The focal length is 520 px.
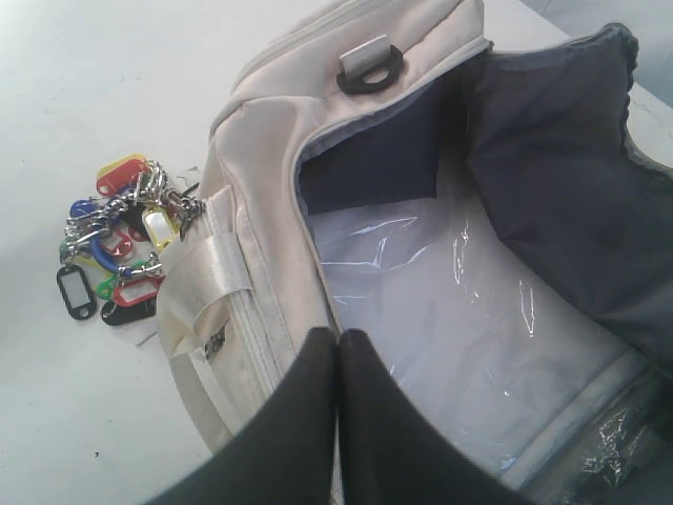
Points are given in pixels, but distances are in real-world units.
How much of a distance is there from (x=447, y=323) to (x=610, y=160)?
7.63 inches

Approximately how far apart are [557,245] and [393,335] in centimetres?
14.0

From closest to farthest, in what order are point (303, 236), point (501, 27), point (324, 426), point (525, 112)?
point (324, 426)
point (303, 236)
point (525, 112)
point (501, 27)

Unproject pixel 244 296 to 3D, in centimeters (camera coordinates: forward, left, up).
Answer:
(26.1, 4.6, -3.3)

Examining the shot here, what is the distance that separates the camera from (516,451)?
1.232 ft

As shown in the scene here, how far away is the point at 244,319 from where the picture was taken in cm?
25.8

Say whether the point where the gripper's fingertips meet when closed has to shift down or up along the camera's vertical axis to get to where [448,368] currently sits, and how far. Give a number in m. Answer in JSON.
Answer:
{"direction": "down", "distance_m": 0.074}

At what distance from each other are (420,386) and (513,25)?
0.434 metres

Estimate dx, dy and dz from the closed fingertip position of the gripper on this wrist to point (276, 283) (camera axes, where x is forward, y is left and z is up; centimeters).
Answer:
(14.2, 3.0, 0.5)

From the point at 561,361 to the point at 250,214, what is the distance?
0.914ft

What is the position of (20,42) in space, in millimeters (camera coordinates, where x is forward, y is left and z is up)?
(508, 306, 182)

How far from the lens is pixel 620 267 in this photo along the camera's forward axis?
383 mm

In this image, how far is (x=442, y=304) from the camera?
0.417m

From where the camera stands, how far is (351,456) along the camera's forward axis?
8.0 cm

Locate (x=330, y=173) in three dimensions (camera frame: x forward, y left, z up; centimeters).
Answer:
(34.6, 0.3, 3.8)

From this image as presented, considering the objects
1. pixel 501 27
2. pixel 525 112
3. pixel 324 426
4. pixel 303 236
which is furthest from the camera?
pixel 501 27

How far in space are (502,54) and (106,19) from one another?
0.404m

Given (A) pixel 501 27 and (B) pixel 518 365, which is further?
(A) pixel 501 27

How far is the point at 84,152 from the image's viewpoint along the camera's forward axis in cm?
46.6

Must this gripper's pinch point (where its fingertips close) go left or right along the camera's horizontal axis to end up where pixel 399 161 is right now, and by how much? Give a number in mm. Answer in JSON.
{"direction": "right", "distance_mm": 46}

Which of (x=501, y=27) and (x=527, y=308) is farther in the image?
(x=501, y=27)

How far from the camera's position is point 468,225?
17.52 inches

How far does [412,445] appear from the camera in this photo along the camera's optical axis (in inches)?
2.86

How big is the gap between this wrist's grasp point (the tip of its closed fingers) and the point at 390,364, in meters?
0.285

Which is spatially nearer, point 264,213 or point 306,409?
point 306,409

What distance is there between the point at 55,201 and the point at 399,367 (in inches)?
12.53

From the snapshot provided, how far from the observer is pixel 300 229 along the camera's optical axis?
0.262 metres
